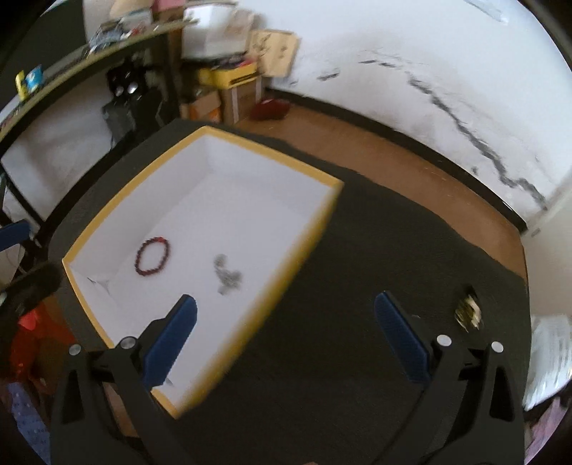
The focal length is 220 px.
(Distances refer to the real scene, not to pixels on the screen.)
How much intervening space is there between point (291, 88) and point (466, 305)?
1684 millimetres

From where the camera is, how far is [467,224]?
102.2 cm

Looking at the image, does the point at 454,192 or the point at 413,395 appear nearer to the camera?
the point at 413,395

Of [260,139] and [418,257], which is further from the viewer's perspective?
[260,139]

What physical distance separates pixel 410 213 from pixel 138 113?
113.6 cm

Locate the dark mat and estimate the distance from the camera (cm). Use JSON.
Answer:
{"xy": [358, 286], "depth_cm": 30.6}

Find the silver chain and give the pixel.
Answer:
(227,274)

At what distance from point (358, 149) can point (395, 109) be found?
16.34 inches

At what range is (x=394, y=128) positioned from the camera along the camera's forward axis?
1.25 metres

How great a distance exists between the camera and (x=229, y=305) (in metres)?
0.28

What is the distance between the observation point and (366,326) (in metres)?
0.27

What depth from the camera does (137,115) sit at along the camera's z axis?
0.74m

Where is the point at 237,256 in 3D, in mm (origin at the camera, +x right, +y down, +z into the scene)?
(-73, 32, 312)

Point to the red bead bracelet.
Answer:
(153, 257)

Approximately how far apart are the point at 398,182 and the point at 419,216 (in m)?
0.87

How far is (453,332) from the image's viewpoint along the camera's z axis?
26.6cm

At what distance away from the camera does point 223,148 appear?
1.070 feet

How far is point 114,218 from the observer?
240 mm

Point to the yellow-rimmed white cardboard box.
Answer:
(315, 229)

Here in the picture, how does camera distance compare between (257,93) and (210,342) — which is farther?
(257,93)

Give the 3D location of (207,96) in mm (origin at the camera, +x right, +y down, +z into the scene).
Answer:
(-434, -750, 956)
